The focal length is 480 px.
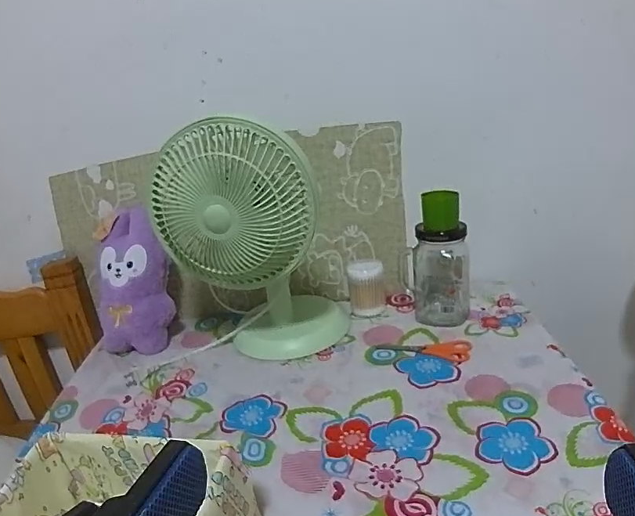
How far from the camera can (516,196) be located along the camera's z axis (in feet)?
2.46

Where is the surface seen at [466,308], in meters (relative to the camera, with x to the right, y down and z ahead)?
(0.211, 0.072, 0.661)

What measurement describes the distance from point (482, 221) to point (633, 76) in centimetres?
39.0

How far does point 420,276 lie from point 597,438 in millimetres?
335

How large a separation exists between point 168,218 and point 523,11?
2.005 ft

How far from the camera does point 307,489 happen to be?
403 millimetres

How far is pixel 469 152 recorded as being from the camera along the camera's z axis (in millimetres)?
728

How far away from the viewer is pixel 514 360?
554mm

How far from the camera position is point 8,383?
84.8 cm

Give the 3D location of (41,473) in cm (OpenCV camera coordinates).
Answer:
(-25.5, 17.7, 34.7)

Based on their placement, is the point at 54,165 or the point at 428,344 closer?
the point at 428,344

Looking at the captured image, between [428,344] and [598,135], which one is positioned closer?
[428,344]

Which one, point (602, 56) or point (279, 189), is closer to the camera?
point (279, 189)

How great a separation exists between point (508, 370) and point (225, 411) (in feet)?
1.12

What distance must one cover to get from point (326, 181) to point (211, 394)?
36.3cm

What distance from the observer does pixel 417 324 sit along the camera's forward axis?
0.68 metres

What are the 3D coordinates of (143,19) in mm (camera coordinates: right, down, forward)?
(-286, -376, 661)

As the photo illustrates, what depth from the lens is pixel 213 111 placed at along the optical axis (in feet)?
2.34

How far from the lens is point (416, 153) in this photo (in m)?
0.73

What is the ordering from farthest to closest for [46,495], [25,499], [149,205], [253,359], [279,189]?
[253,359]
[149,205]
[279,189]
[46,495]
[25,499]

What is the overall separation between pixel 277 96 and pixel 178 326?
40.3 centimetres

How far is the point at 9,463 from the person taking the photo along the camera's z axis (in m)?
0.56

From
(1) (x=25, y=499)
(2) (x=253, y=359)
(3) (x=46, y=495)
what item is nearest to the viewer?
(1) (x=25, y=499)
